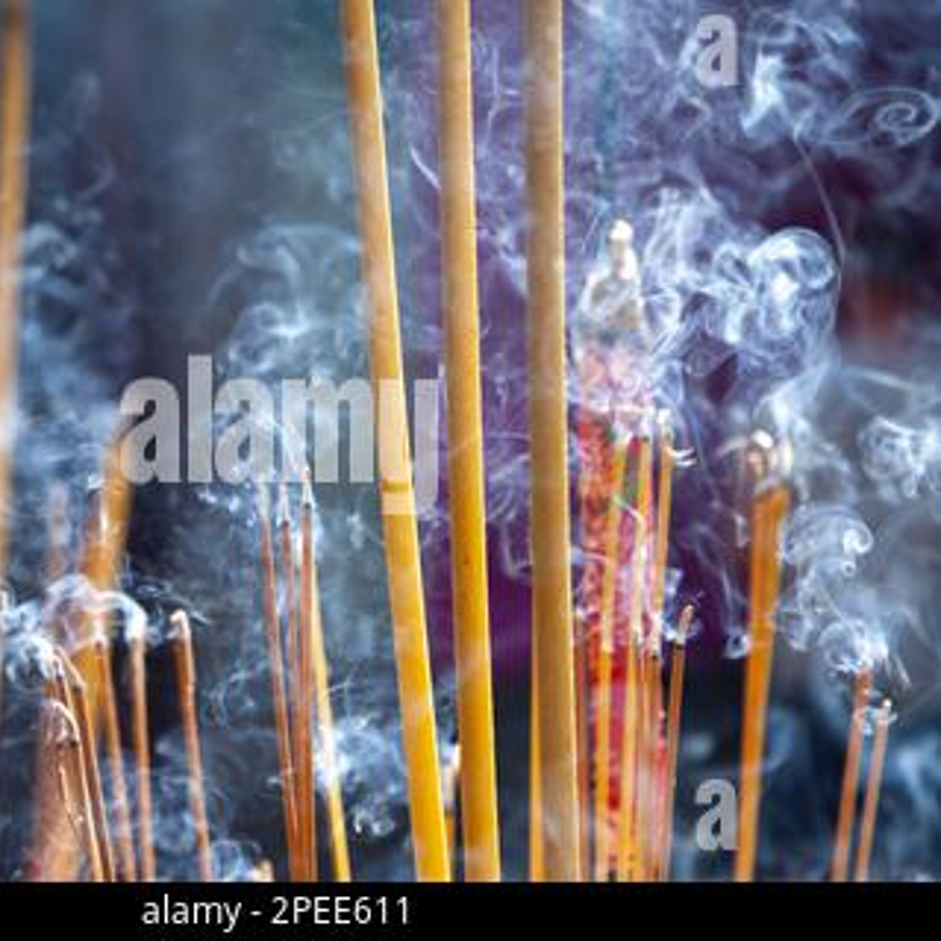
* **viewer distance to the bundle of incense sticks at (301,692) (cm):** 76.2
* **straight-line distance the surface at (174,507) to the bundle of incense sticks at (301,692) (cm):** 13.0
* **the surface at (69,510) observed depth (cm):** 87.5
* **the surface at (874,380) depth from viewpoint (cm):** 87.0
